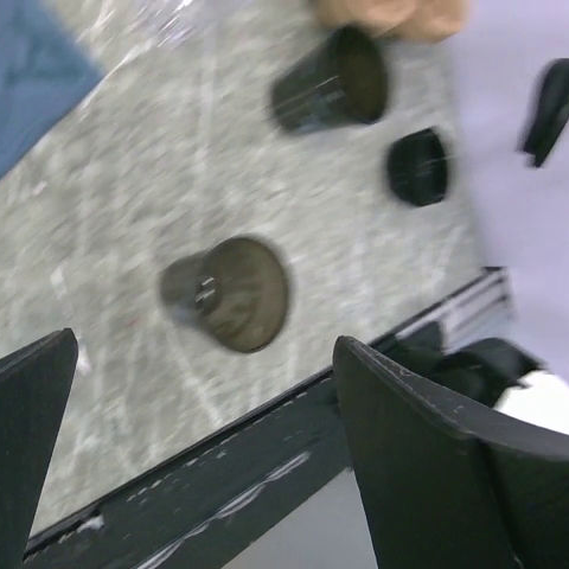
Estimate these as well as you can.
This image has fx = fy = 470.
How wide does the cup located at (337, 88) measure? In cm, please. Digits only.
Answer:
6.8
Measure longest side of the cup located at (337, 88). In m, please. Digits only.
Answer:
0.107
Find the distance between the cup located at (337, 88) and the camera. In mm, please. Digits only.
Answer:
384
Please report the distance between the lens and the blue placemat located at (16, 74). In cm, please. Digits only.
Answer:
34.2
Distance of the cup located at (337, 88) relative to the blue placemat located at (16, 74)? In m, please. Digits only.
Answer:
0.253
